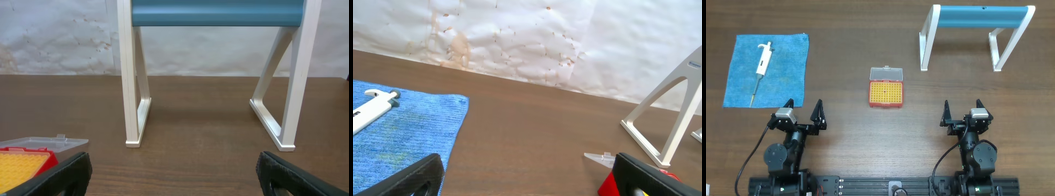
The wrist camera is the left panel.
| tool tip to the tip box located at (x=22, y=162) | 24.7 cm |
